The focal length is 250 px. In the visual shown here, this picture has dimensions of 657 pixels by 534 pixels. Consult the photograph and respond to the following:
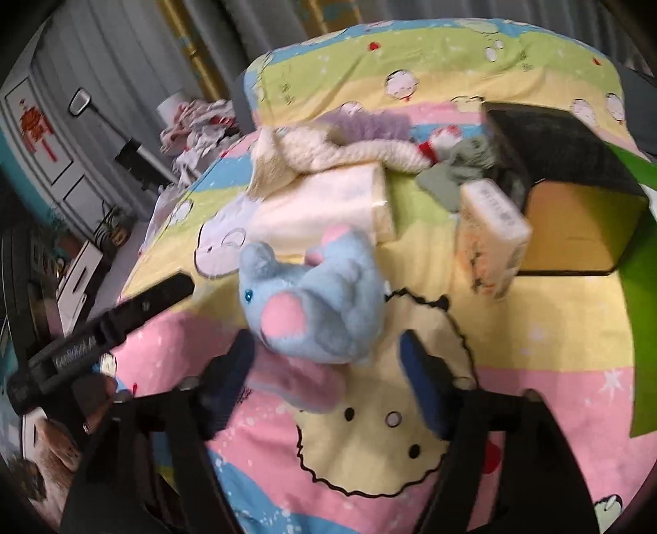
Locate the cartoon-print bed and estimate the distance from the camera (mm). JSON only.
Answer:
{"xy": [534, 349], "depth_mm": 123}

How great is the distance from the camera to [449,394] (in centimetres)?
6.9

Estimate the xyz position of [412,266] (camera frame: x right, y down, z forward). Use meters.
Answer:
(0.068, -0.002, 0.198)

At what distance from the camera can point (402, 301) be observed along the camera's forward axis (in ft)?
0.60

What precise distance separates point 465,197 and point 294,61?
0.58 m

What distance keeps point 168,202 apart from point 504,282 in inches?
27.01

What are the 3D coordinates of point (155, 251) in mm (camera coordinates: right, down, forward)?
(-309, -30, 369)

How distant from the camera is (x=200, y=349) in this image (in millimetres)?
219

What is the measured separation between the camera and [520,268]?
6.15 inches

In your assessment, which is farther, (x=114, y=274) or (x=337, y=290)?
(x=114, y=274)

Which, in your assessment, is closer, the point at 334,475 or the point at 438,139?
the point at 334,475

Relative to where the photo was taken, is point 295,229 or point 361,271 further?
point 295,229

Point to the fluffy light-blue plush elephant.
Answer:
[316,304]

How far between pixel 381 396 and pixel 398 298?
7.4cm

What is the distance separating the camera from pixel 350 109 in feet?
1.60

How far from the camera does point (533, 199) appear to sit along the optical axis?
10.8cm

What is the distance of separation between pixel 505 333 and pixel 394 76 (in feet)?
1.72

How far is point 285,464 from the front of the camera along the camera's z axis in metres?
0.12

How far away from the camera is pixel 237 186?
0.40m
